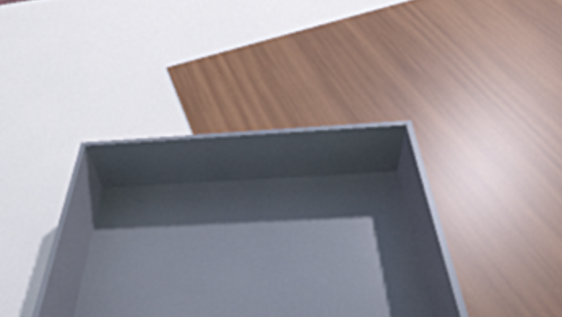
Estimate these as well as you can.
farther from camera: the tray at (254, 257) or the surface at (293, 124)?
The surface at (293, 124) sits farther back.

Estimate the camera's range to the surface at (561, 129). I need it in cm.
Depth: 34.6 centimetres.

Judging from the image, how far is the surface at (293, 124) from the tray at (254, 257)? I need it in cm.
10.9 centimetres

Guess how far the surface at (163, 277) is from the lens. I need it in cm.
Its depth is about 27.4 centimetres.

